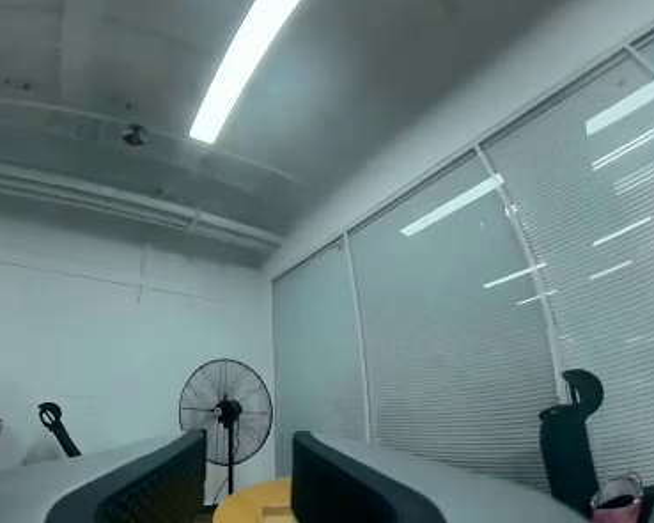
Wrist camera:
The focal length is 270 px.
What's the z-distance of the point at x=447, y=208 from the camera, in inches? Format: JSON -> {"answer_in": 61.2}
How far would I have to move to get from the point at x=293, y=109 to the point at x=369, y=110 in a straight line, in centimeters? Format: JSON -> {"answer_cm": 65.8}
